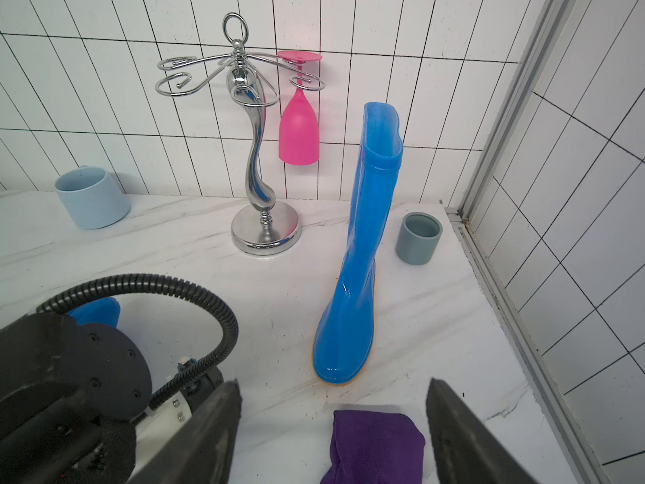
**Question:** Is the target, the purple cloth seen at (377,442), left or right of where the fingers are?
**Answer:** right

**Question:** In the wrist image, what vertical offset does the purple cloth have from the end effector's pointing axis (centimetres)? Leave out the unit. Count up as positive.
**Answer:** -23.3

